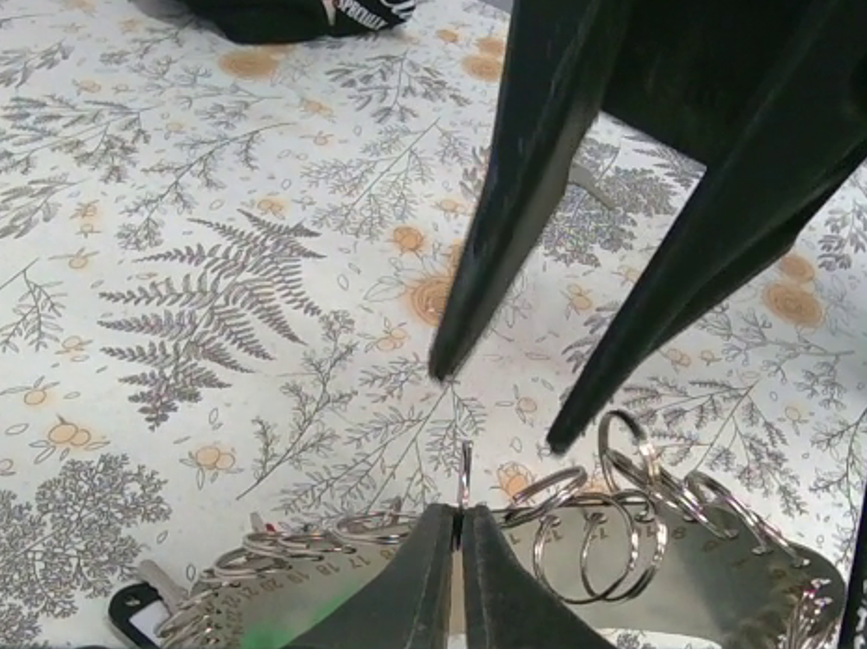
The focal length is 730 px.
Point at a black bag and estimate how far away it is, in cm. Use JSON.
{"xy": [258, 6], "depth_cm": 51.5}
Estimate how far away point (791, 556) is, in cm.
15.8
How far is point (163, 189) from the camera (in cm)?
40.5
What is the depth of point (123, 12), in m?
0.520
